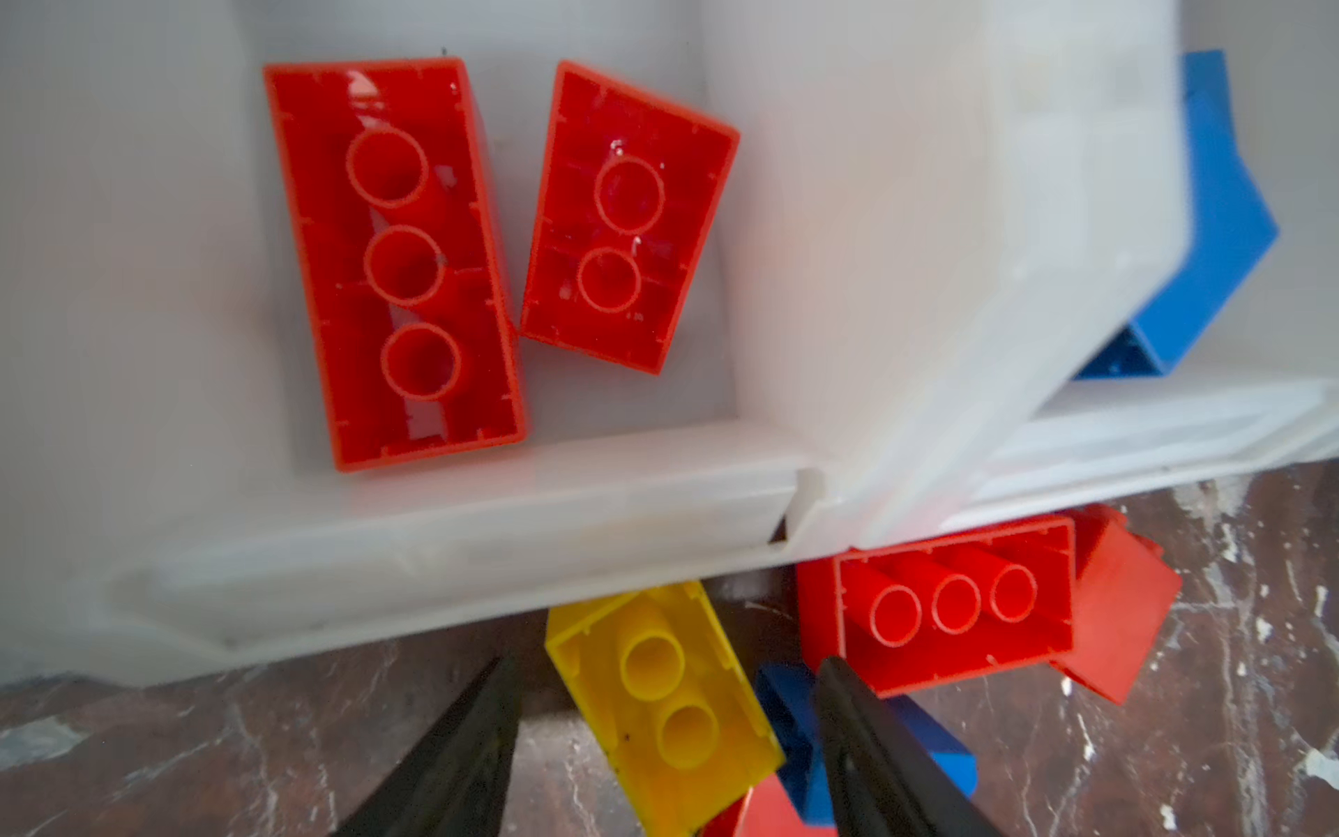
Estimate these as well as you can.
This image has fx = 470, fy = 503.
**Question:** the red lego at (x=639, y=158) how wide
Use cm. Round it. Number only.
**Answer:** 3

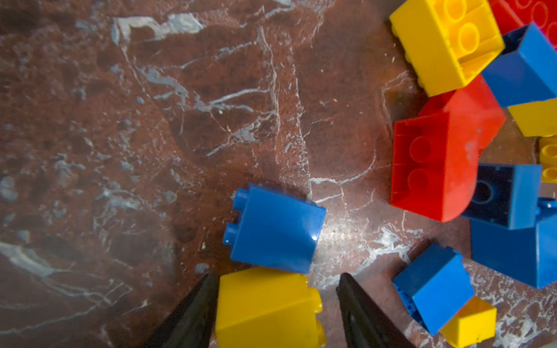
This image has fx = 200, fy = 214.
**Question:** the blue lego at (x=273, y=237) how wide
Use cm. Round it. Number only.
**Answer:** 4

